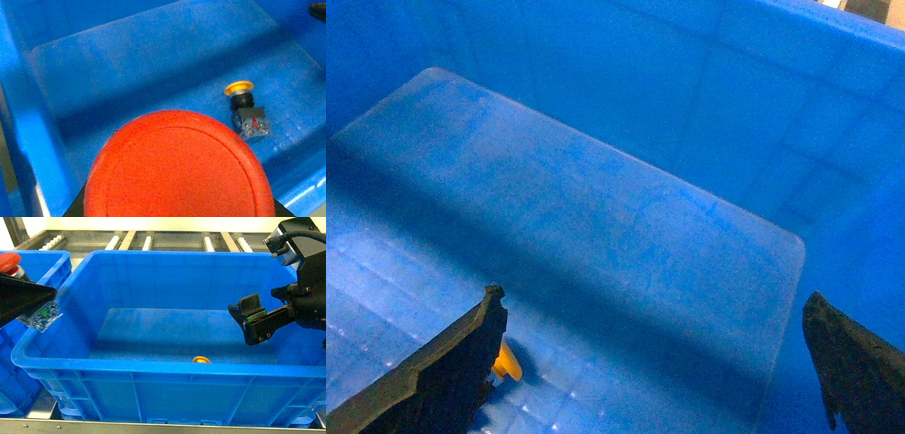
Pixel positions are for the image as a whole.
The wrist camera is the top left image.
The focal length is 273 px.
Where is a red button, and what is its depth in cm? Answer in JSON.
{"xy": [177, 184], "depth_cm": 6.3}
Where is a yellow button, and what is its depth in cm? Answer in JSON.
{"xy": [244, 107], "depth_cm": 35.5}
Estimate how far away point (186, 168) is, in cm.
6.5
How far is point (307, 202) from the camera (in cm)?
15.8
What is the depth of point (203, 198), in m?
0.062
